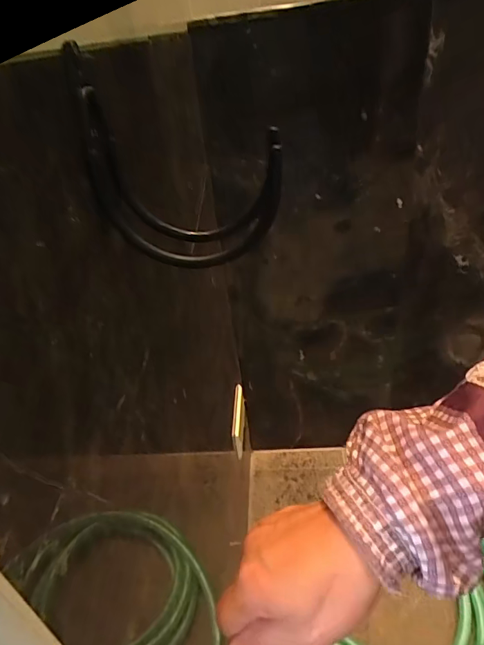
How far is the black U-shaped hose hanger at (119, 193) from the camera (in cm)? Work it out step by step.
Endpoints: (70, 93), (281, 184)
Physical size ≈ 17.8 cm
Apparent size = √((281 − 70)² + (184 − 93)²) = 230 px
Focal length ≈ 440 px
Depth = focal length × physical size ÷ apparent size = 440 × 17.8 ÷ 230 = 34.1 cm
